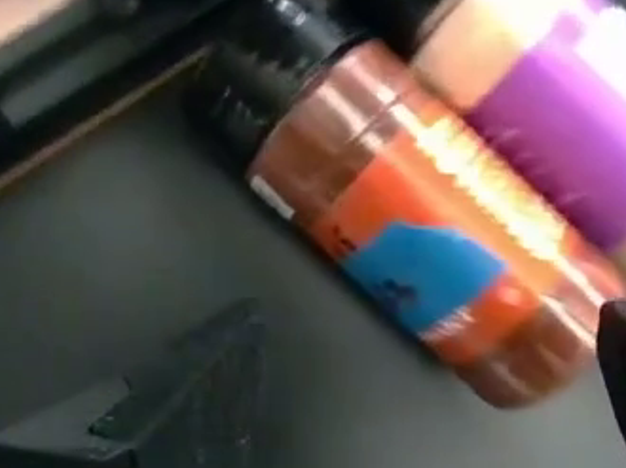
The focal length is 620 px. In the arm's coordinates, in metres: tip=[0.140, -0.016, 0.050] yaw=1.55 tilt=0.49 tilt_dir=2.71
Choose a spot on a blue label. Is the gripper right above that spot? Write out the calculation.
Blue label: at (414, 252)
Going straight down, the gripper lands at: (350, 310)
Offset right in the image ≈ 0.009 m
Offset up in the image ≈ 0.015 m
Image right, in the arm's axes = (cos(yaw), sin(yaw)) = (cos(1.55), sin(1.55)) = (0.021, 1.000)
Image up, in the arm's axes = (-sin(yaw), cos(yaw)) = (-1.000, 0.021)
Move = offset right × image right + offset up × image up = 0.009 × (0.021, 1.000) + 0.015 × (-1.000, 0.021) = (-0.015, 0.009) m
New position = tip + move = (0.140, -0.016) + (-0.015, 0.009) = (0.125, -0.007) m
Distance to move = √((-0.015)² + 0.009²) = 0.017 m
Lined up (within 0.02 m)? 0.017 < 0.02, so yes
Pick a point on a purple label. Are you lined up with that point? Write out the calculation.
Purple label: at (602, 120)
Going straight down, the gripper lands at: (350, 310)
Offset right in the image ≈ 0.053 m
Offset up in the image ≈ 0.047 m
Image right, in the arm's axes = (cos(yaw), sin(yaw)) = (cos(1.55), sin(1.55)) = (0.021, 1.000)
Image up, in the arm's axes = (-sin(yaw), cos(yaw)) = (-1.000, 0.021)
Move = offset right × image right + offset up × image up = 0.053 × (0.021, 1.000) + 0.047 × (-1.000, 0.021) = (-0.046, 0.054) m
New position = tip + move = (0.140, -0.016) + (-0.046, 0.054) = (0.094, 0.038) m
Distance to move = √((-0.046)² + 0.054²) = 0.071 m
Lined up (within 0.02 m)? 0.071 ≥ 0.02, so no
